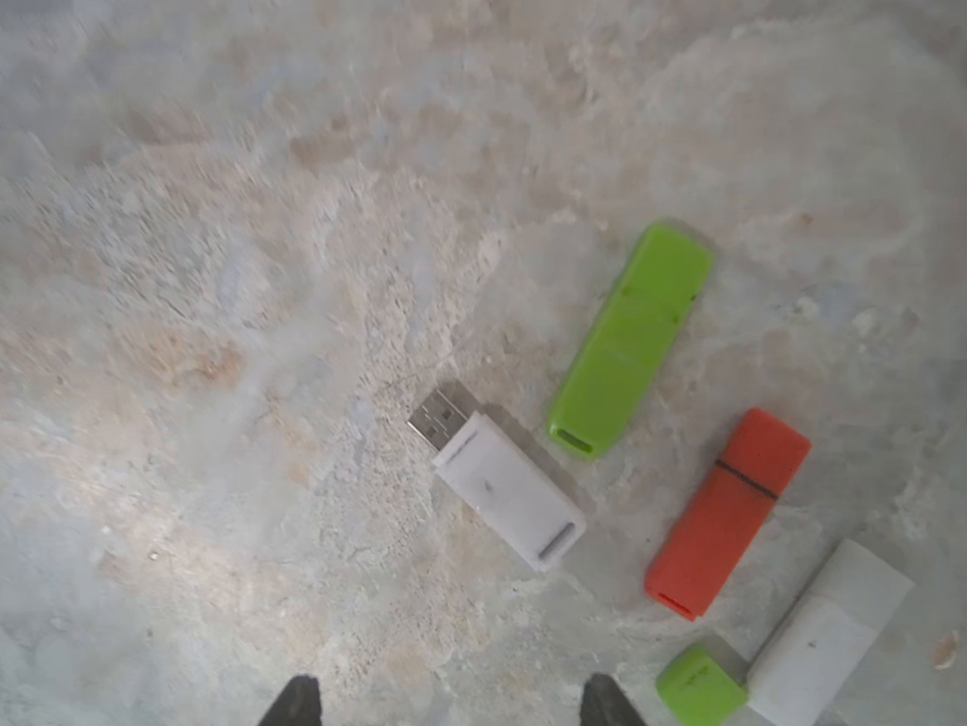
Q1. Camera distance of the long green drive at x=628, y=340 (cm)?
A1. About 14.5 cm from the camera.

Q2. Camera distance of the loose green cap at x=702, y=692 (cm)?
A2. About 15.6 cm from the camera.

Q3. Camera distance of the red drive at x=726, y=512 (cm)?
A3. About 15.2 cm from the camera.

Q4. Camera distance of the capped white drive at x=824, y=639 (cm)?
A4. About 15.5 cm from the camera.

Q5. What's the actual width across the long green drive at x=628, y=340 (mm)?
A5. That'd be about 21 mm.

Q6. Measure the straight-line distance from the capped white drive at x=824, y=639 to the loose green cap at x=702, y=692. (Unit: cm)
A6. That's roughly 3.6 cm.

